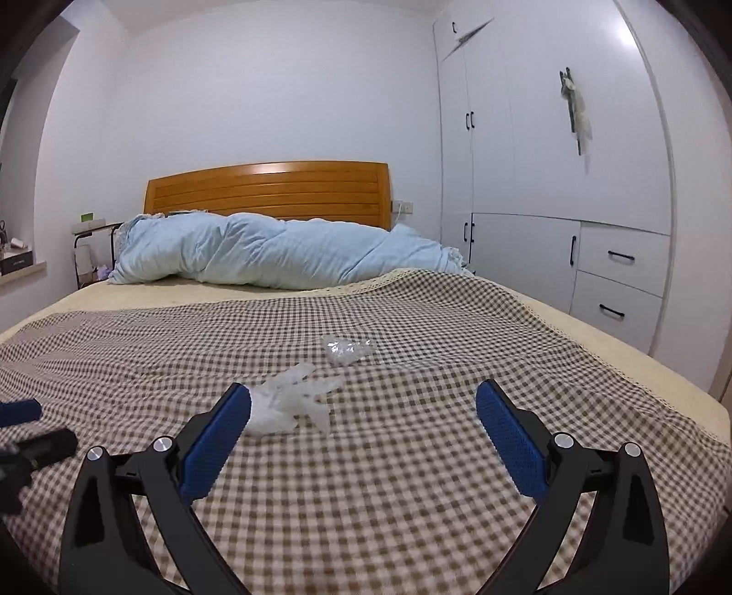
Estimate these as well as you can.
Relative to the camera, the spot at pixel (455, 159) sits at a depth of 1.76m.
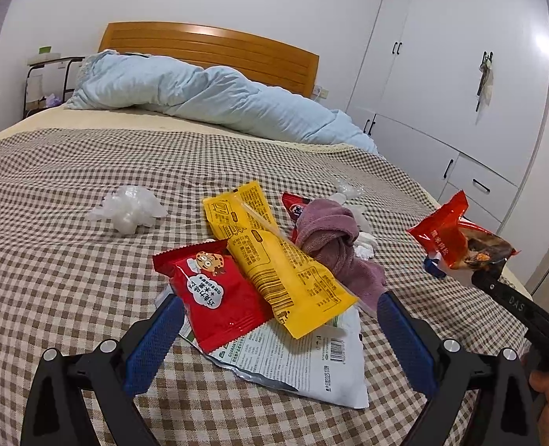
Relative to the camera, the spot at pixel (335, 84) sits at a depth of 1.89m.
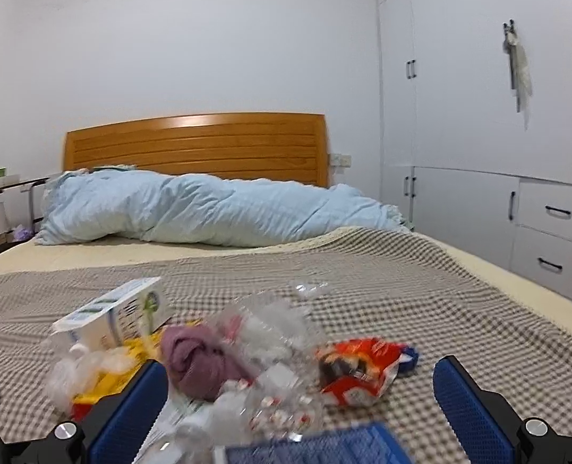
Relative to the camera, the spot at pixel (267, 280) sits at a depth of 0.70m.
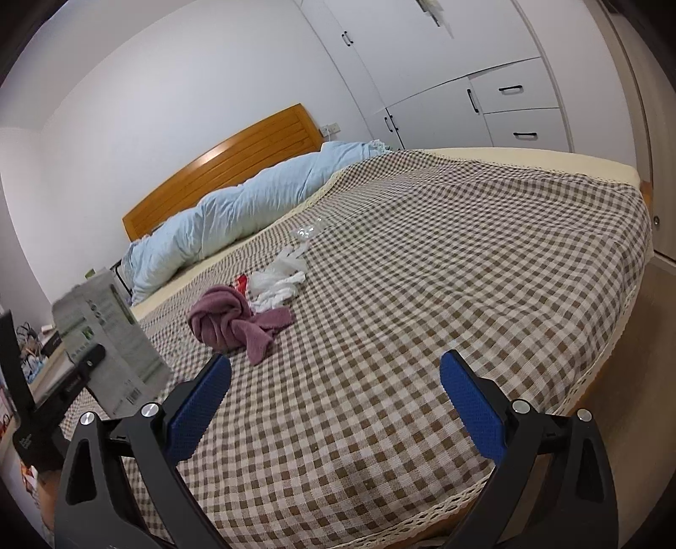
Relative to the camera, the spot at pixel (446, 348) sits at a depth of 0.17m.
